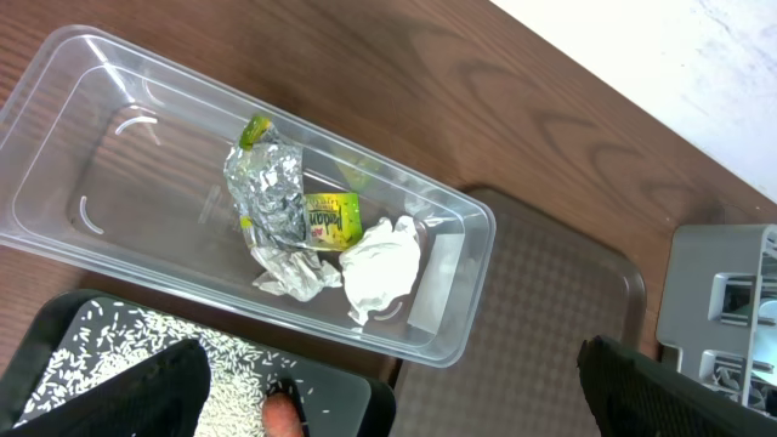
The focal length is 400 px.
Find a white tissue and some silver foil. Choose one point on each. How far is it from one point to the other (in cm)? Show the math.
White tissue: at (379, 262), depth ≈ 35.2 cm
Silver foil: at (262, 169), depth ≈ 27.4 cm
Difference in the image plane ≈ 10.7 cm
Depth difference = 35.2 - 27.4 = 7.8 cm
Total distance = sqrt(difference in the image plane^2 + depth difference^2) = sqrt(10.7^2 + 7.8^2) = 13.2 cm
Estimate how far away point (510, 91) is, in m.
0.466
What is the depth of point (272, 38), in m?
0.370
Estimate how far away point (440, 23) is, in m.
0.438
